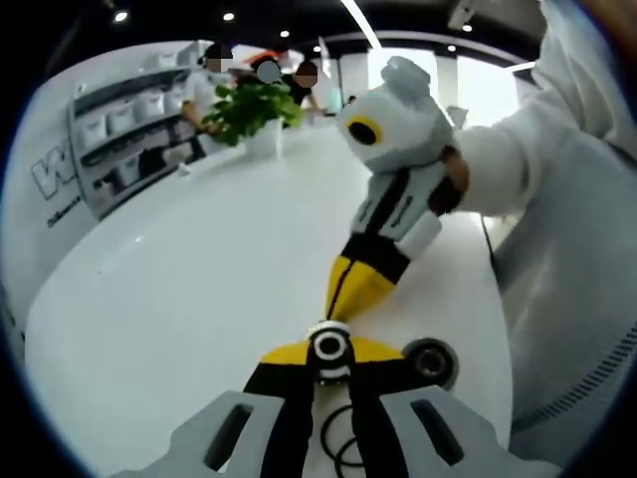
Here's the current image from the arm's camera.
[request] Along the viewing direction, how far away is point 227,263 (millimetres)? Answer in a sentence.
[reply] In camera coordinates, point 227,263 has a depth of 228 millimeters.
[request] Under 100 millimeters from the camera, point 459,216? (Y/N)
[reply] N.
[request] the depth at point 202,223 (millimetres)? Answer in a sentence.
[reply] The distance from the camera to point 202,223 is 320 millimeters.
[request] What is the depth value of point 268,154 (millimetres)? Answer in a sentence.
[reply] The estimated depth of point 268,154 from the camera is 697 millimeters.
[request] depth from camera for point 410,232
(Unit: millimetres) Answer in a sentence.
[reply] The estimated depth of point 410,232 from the camera is 119 millimeters.
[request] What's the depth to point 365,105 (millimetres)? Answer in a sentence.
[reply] The z-distance from the camera to point 365,105 is 119 millimeters.
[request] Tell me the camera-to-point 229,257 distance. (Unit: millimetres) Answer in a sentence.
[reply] The estimated depth of point 229,257 from the camera is 236 millimeters.
